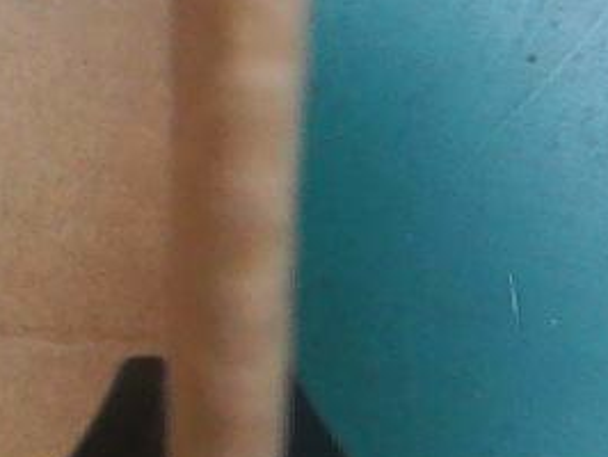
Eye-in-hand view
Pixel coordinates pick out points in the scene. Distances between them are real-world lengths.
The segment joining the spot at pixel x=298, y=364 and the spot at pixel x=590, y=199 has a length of 8.0 cm.
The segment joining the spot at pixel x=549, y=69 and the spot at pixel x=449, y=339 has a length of 6.8 cm.
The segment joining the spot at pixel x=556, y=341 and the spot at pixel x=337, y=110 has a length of 7.5 cm.
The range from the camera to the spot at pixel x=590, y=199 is 26.9 cm.
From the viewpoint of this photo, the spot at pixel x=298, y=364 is 28.4 cm away.
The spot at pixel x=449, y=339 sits 27.6 cm from the camera.
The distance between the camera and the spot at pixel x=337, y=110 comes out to 28.1 cm.
